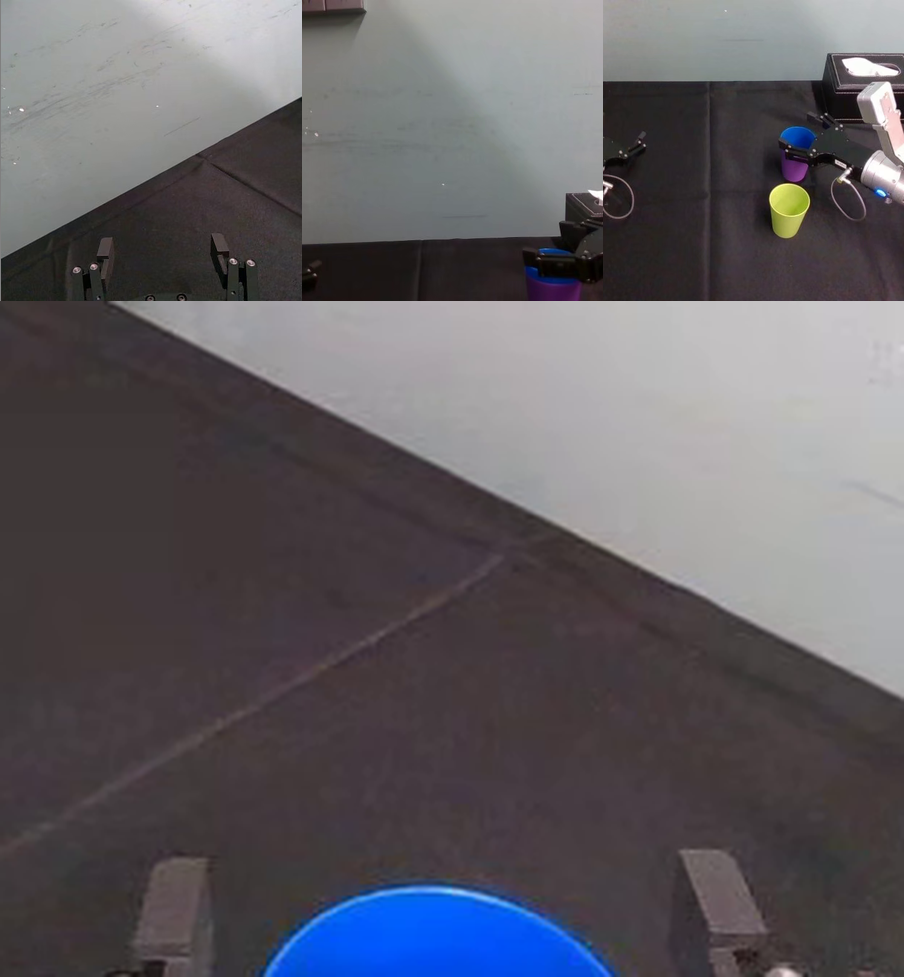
1. If you stretched a string from the point at column 728, row 421 straight to the point at column 393, row 692, how long would it be? Tell me briefly.
Estimated: 16.2in.
2. Work out how far the point at column 728, row 421 is from the camera's viewpoint. Tell me briefly.
Approximately 28.7in.
3. The point at column 670, row 456: how much farther than the point at column 4, row 661? Tell me briefly.
My estimate is 14.9in.
4. What is the depth value of the point at column 393, row 692? Tell me briefly.
I'd say 15.9in.
5. How far away from the viewer does the point at column 285, row 559 sit? Tell me briefly.
It's roughly 18.3in from the lens.
6. does the point at column 728, row 562 sit further than 12in away from the lens
(Y/N)
Y
